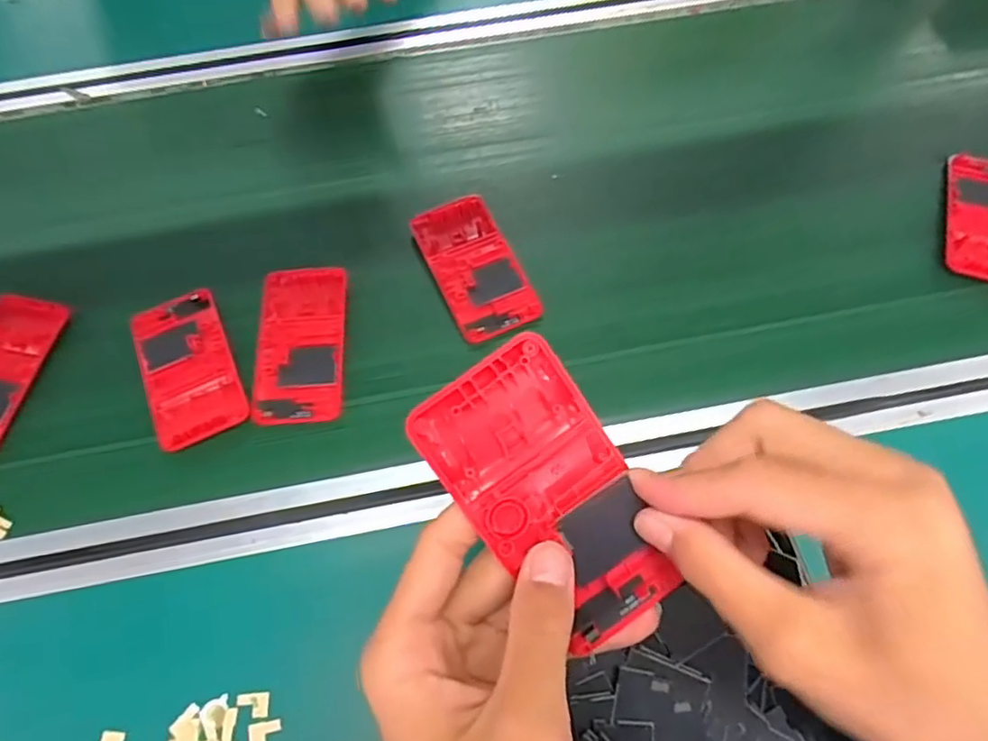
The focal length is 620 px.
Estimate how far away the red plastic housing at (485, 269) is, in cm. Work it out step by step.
Opposite edges: (444, 203), (508, 331)
True size ~ 11.0 cm
Apparent size = sqrt((508 - 444)**2 + (331 - 203)**2) = 143 px
Distance = focal length * true size / apparent size = 620 * 11.0 / 143 = 47.7 cm
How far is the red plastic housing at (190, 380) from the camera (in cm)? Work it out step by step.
Opposite edges: (163, 302), (208, 438)
True size ~ 10.2 cm
Apparent size = sqrt((208 - 163)**2 + (438 - 302)**2) = 143 px
Distance = focal length * true size / apparent size = 620 * 10.2 / 143 = 44.2 cm
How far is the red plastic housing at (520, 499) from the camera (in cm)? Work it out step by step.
Opposite edges: (465, 372), (641, 614)
True size ~ 11.5 cm
Apparent size = sqrt((641 - 465)**2 + (614 - 372)**2) = 299 px
Distance = focal length * true size / apparent size = 620 * 11.5 / 299 = 23.8 cm
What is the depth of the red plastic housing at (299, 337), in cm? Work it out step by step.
Opposite edges: (302, 268), (296, 423)
True size ~ 11.4 cm
Apparent size = sqrt((302 - 296)**2 + (423 - 268)**2) = 155 px
Distance = focal length * true size / apparent size = 620 * 11.4 / 155 = 45.6 cm
